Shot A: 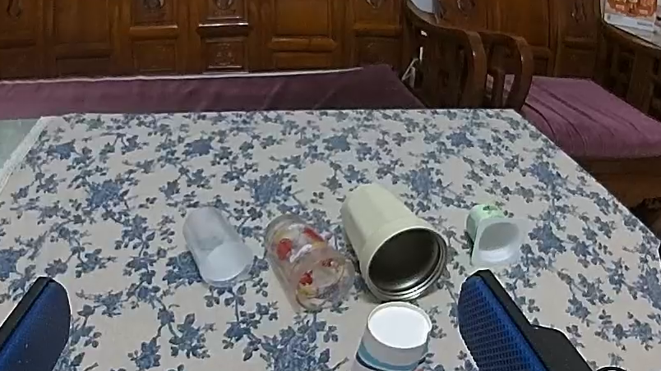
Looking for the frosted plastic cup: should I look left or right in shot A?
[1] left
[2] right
1
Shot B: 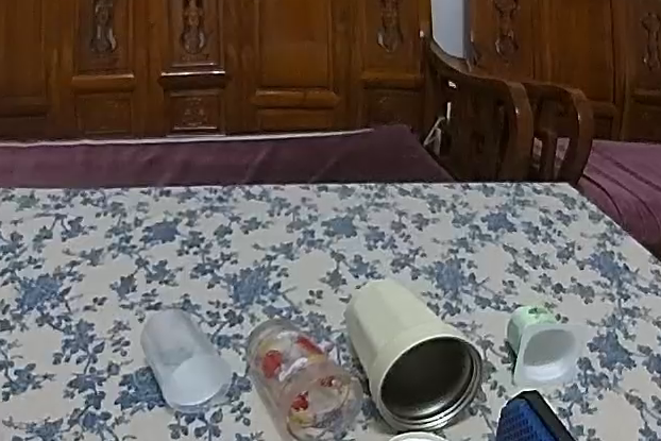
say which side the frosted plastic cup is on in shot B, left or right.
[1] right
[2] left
2
